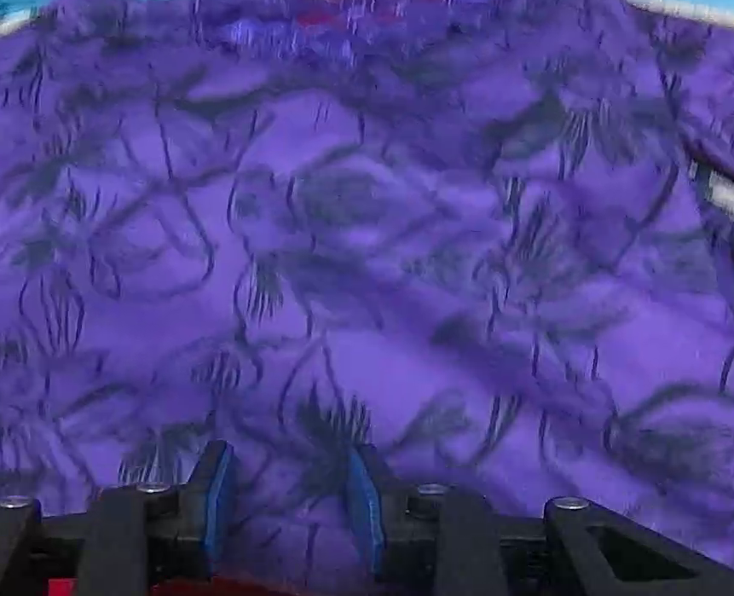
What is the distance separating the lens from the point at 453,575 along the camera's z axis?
0.072 m

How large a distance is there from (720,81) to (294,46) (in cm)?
25.9

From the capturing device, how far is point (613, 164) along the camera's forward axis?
0.226 metres

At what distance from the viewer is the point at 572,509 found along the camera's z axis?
0.090 metres

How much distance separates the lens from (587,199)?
0.220 m

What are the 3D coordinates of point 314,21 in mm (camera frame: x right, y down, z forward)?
(-31, -183, 393)

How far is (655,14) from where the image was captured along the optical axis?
1.216 feet

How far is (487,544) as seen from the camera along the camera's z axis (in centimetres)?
8.0

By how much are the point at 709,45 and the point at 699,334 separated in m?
0.288

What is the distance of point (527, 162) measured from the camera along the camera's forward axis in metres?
0.233

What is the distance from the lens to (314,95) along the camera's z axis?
26.4 centimetres

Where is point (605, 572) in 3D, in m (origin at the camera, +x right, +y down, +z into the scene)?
(0.031, 0.034, 0.071)

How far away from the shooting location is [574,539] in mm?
80

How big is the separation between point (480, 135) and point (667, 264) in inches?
3.70

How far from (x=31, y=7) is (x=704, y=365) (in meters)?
0.686

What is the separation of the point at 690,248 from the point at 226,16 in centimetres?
32.0

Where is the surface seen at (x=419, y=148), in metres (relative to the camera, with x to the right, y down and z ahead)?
(0.021, -0.057, 0.238)
